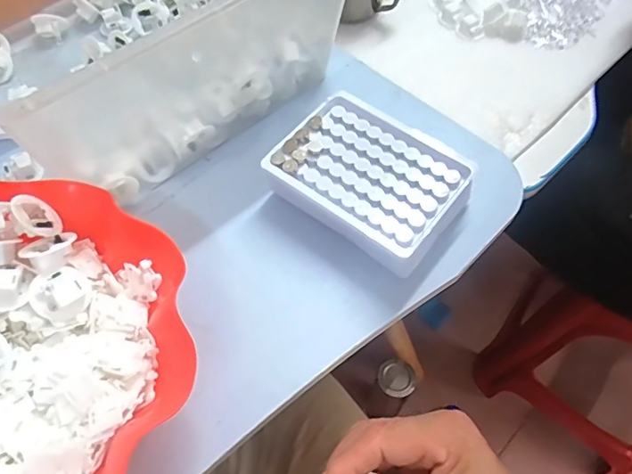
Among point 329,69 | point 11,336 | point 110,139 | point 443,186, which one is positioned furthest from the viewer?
point 329,69

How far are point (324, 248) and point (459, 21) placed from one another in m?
0.36

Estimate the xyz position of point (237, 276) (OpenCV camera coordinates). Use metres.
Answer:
(-0.057, 0.029, 0.370)

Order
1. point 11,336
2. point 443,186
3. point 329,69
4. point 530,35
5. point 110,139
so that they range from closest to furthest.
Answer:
point 11,336 → point 443,186 → point 110,139 → point 329,69 → point 530,35

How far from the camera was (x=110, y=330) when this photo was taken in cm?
29.9

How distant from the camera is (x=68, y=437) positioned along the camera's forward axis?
0.896ft

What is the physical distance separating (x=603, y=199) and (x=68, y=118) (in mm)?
557

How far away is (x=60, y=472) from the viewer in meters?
0.27

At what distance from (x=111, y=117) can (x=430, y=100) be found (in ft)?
1.04

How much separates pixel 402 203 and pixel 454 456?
167 millimetres

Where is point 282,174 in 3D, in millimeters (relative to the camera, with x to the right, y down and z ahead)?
(-25, -45, 367)

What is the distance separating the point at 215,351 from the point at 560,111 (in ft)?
1.38

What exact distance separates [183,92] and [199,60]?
0.103ft

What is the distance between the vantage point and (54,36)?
49.5 centimetres

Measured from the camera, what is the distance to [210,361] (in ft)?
1.12

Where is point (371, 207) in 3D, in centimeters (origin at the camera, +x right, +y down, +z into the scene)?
(3.9, -2.1, 35.5)

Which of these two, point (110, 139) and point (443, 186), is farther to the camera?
point (110, 139)

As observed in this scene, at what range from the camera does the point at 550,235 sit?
0.65 metres

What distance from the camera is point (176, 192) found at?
408mm

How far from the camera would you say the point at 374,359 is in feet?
3.26

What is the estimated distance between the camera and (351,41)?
598 millimetres

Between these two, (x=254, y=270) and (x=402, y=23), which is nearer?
(x=254, y=270)

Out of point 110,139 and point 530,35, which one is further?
point 530,35
